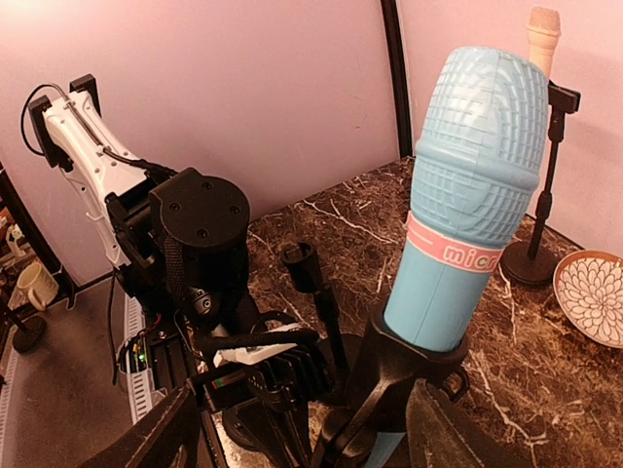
Straight-line distance, the surface at (558, 311) to the surface at (156, 59): 87 centimeters.
Straight-line distance, the surface at (494, 308) to the surface at (72, 44): 91 centimeters.
Straight-line distance, the surface at (354, 324) to the surface at (525, 450): 31 centimeters.
